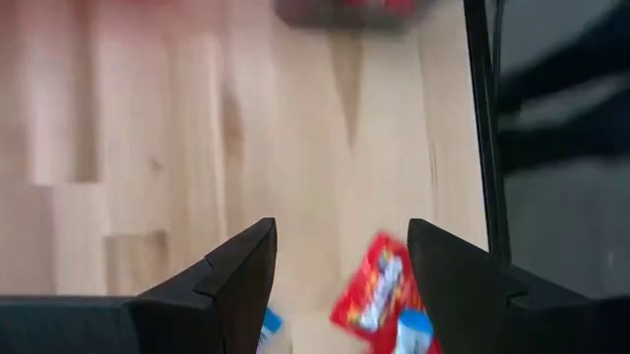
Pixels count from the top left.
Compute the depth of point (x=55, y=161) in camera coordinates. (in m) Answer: approx. 0.22 metres
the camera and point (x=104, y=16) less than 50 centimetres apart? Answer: yes
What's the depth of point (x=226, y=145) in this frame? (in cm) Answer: approx. 24 centimetres
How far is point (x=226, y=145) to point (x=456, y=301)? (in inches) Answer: approx. 8 inches
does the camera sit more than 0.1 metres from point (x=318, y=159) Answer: yes
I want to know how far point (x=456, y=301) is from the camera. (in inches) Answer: approx. 3 inches
